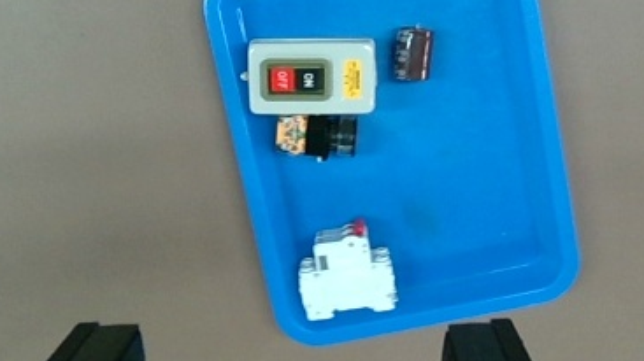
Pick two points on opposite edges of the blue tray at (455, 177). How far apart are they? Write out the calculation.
Physical size ≈ 25.9 cm
Opposite edges: (239, 163), (552, 98)
Apparent size = √((552 − 239)² + (163 − 98)²) = 320 px
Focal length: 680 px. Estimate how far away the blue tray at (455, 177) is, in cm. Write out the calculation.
Distance from the camera = focal length × physical size ÷ apparent size = 680 × 25.9 ÷ 320 = 55.0 cm
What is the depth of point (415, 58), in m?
0.546
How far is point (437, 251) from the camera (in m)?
0.598
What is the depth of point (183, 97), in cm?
58.0
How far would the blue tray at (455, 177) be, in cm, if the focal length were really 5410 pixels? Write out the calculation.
Distance from the camera = focal length × physical size ÷ apparent size = 5410 × 25.9 ÷ 320 = 437.9 cm
